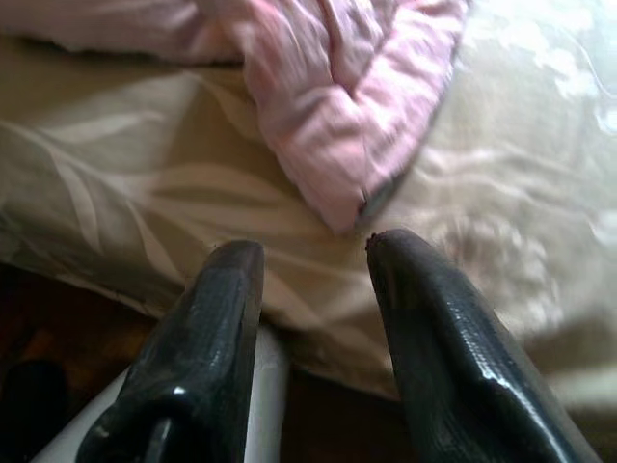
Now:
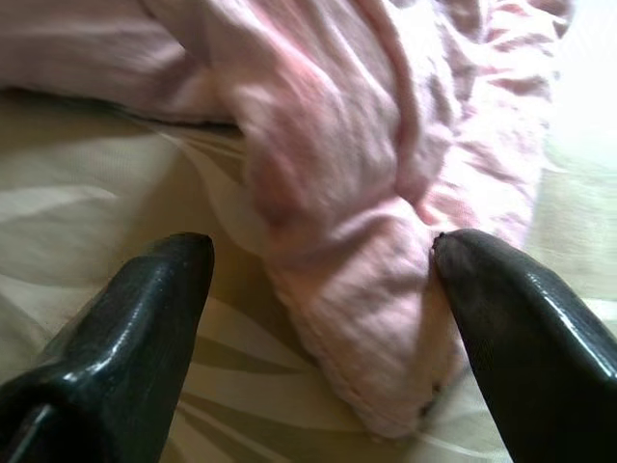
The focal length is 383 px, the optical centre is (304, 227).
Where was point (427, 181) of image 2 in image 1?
[358, 78]
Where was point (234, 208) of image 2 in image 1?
[240, 114]
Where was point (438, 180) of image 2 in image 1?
[366, 78]
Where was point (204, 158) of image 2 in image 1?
[216, 85]
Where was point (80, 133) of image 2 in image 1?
[132, 78]
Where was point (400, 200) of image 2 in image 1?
[339, 87]
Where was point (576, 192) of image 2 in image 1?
[479, 83]
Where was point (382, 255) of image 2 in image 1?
[326, 115]
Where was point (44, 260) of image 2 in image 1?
[127, 160]
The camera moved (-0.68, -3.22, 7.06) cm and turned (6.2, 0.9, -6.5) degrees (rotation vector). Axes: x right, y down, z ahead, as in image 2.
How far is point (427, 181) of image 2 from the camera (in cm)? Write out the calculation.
In image 1: (358, 78)
Lens distortion: small
Without the rotation = (358, 78) rotated by (-6.2, -0.9, 6.5) degrees = (364, 131)
Shift in x = 364 - 427 = -63 px
Pixels from centre = 364 - 304 = 60 px
Depth = (focal length * move right - pixels from centre * move ahead) / shift = (383 * (-0.68) - 60 * 7.06) / (-63) = (-260.44 - 423.6) / (-63) = -684.04 / (-63) = 10.9 cm
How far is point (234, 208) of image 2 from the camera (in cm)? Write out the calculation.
In image 1: (240, 114)
Lens distortion: small
Without the rotation = (240, 114) rotated by (-6.2, -0.9, 6.5) degrees = (246, 151)
Shift in y = 151 - 208 = -57 px
Pixels from centre = 151 - 227 = -76 px
Depth = (focal length * move down - pixels from centre * move ahead) / shift = (383 * (-3.22) - (-76) * 7.06) / (-57) = (-1233.26 - (-536.56)) / (-57) = -696.7 / (-57) = 12.2 cm
